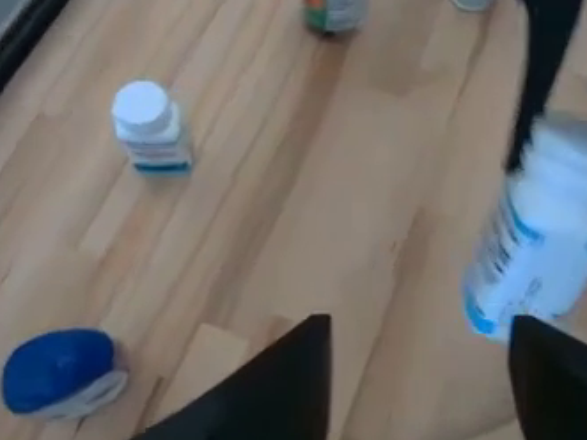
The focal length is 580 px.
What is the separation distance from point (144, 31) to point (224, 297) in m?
0.282

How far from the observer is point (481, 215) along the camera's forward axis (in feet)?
1.650

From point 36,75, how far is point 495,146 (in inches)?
16.93

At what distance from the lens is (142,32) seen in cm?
58.7

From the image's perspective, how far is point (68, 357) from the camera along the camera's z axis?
0.368 metres

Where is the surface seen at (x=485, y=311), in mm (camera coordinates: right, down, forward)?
(79, 38, 229)

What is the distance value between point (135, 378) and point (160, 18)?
34.8 cm

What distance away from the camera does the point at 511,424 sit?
0.388 metres

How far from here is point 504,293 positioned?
8.57 inches

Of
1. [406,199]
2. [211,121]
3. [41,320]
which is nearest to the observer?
[41,320]

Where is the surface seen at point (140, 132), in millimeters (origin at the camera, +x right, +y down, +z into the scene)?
(-114, -66, 461)

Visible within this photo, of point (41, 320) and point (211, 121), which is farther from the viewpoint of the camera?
point (211, 121)

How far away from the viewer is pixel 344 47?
1.903 ft

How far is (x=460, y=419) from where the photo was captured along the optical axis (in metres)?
0.432

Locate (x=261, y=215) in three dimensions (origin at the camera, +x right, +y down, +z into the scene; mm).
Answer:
(-26, -4, 506)

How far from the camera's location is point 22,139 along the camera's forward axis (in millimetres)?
538

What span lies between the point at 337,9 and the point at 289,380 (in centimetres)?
51.8

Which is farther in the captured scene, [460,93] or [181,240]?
[460,93]

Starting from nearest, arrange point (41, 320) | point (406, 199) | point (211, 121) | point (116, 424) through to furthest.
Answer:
point (116, 424) < point (41, 320) < point (406, 199) < point (211, 121)

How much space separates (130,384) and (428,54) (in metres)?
0.411

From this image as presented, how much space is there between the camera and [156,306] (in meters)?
0.474

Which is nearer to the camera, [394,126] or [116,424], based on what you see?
[116,424]

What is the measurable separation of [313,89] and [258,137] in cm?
7.5
